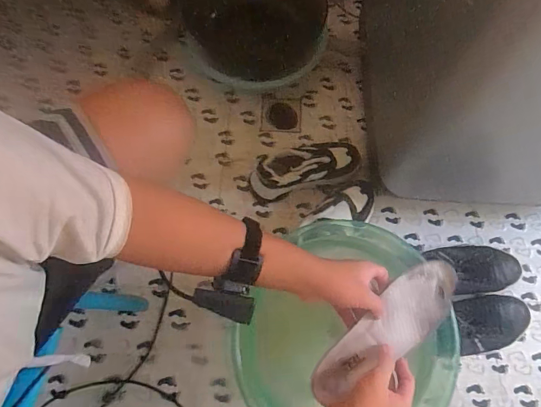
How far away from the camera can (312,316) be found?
2.065 feet

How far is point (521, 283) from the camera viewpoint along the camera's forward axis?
78.5cm

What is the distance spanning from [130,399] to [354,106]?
2.605 ft

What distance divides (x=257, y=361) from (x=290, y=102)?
0.620 meters

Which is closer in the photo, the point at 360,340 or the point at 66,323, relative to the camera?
the point at 360,340

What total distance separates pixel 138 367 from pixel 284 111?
0.653 metres

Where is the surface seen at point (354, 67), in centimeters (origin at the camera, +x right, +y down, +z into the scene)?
(23.6, -38.0, 97.8)

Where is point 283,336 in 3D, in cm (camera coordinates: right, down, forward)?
(2.6, 21.6, 63.4)

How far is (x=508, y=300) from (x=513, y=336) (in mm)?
68

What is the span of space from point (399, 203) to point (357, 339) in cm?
45.2

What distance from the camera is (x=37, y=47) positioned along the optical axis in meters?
0.961

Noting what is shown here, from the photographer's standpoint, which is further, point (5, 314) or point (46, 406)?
point (46, 406)

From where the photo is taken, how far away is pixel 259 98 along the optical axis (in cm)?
95.7

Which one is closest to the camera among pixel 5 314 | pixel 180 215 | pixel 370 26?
pixel 5 314

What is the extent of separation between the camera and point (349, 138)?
918 millimetres

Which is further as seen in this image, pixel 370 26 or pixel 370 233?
pixel 370 26

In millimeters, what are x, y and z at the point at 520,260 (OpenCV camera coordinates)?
(570, 127, 803)

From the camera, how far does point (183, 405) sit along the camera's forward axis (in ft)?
2.452

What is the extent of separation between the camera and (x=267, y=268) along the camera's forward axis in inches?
17.09

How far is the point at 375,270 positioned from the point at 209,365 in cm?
43.1

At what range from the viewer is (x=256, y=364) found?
2.061 feet

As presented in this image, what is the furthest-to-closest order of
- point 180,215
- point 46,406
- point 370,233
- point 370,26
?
1. point 370,26
2. point 46,406
3. point 370,233
4. point 180,215

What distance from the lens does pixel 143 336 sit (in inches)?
30.93
